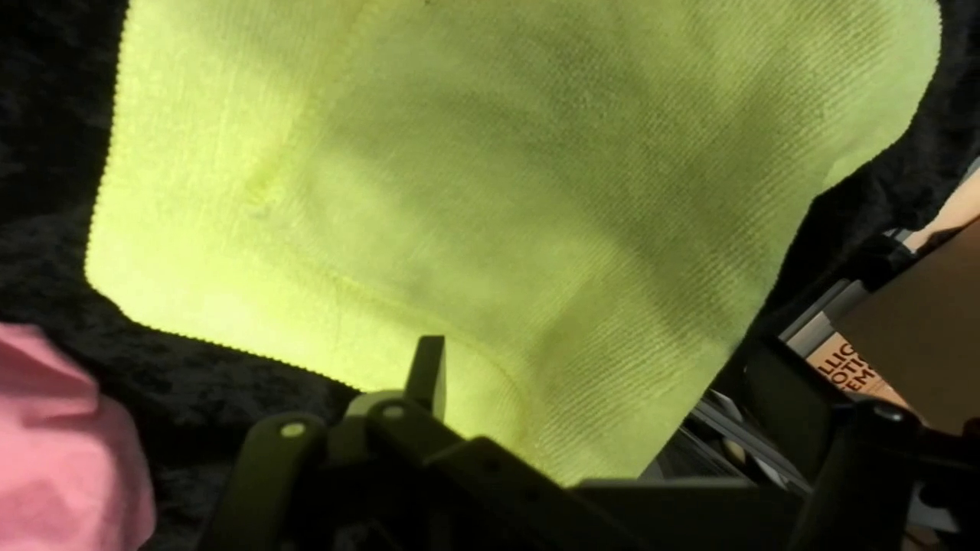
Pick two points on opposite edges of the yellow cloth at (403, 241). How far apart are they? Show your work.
True size ~ 20.2 cm
Endpoints: (90, 241), (789, 241)
Size in pixels = 789 - 90 = 699 px
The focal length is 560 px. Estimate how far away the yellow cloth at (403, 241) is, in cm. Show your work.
Depth = focal length * true size / size in pixels = 560 * 20.2 / 699 = 16.2 cm
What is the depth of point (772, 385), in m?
0.145
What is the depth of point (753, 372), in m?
0.155
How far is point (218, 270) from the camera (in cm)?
17.5
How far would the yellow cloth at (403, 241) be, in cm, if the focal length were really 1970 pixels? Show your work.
Depth = focal length * true size / size in pixels = 1970 * 20.2 / 699 = 56.9 cm
